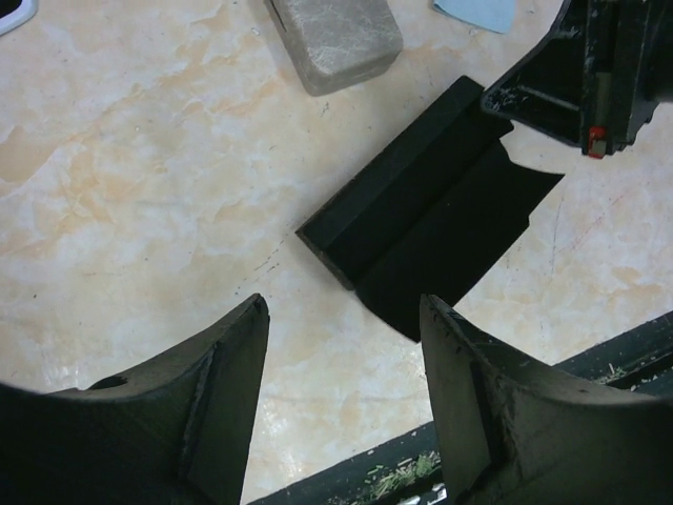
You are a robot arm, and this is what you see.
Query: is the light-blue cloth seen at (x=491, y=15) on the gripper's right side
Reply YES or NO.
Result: YES
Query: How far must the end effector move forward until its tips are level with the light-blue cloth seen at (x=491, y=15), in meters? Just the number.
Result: 0.27
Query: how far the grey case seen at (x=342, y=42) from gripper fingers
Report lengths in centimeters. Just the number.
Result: 18
